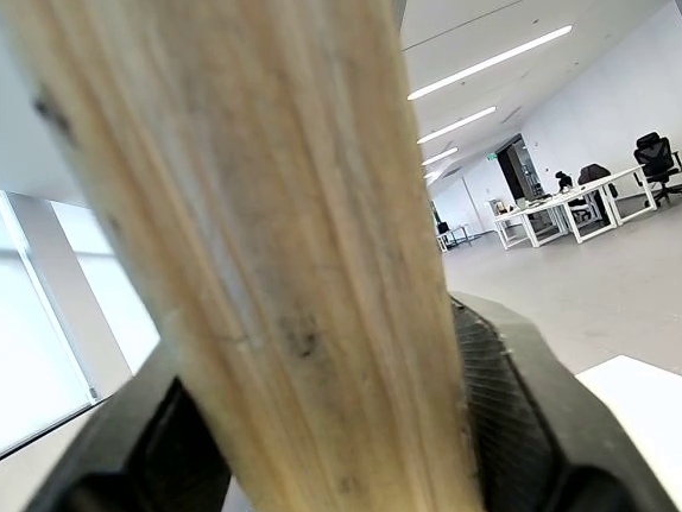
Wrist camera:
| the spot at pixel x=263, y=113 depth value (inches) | 2.0 |
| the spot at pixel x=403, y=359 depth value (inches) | 2.3 |
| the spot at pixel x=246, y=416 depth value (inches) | 2.3 |
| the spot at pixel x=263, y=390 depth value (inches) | 2.3 |
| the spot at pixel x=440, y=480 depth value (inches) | 2.5 |
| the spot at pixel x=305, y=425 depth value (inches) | 2.4 |
